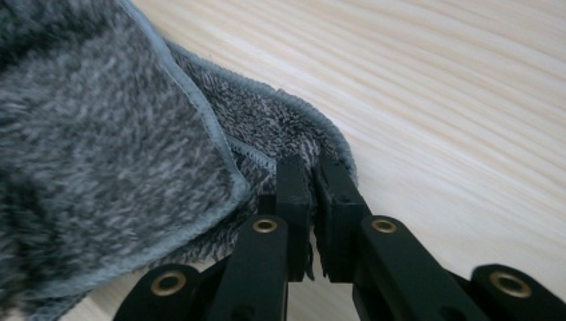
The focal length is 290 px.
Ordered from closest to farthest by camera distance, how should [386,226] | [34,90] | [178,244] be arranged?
1. [386,226]
2. [178,244]
3. [34,90]

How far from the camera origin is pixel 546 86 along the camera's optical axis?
145 mm

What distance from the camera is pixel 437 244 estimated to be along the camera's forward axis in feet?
0.387

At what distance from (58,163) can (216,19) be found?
0.112 meters

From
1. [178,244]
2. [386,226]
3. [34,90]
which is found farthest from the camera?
[34,90]

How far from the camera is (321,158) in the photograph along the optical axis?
0.096 meters

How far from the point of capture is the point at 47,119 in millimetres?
117

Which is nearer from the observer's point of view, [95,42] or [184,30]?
[95,42]

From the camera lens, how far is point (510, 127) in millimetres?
137

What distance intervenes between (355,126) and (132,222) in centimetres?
10.2

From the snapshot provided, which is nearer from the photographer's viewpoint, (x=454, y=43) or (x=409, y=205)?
(x=409, y=205)

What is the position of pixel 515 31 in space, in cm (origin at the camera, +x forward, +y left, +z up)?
(15.8, -12.8, 7.1)

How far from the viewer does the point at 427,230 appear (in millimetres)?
120

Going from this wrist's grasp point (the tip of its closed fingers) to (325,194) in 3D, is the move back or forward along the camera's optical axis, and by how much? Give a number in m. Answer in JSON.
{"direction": "back", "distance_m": 0.035}

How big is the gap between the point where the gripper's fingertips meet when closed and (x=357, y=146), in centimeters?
3.7

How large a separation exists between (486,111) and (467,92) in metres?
0.013

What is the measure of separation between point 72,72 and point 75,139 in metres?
0.034

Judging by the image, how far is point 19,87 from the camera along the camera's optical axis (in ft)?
0.405

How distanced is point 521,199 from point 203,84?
0.142 meters

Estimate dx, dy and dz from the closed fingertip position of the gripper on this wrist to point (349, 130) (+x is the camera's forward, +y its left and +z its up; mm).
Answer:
(26, -23, 21)

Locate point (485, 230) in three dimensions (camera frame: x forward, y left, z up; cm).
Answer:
(11.9, -8.4, -2.9)

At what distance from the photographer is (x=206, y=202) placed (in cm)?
9.8

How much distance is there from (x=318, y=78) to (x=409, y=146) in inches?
2.21

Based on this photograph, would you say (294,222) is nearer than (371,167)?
Yes

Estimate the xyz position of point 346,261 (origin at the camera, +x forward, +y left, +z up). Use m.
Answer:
(0.073, -0.016, -0.026)

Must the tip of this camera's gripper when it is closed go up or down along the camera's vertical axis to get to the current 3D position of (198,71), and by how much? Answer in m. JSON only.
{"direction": "up", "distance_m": 0.041}

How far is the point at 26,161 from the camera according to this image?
0.348 ft
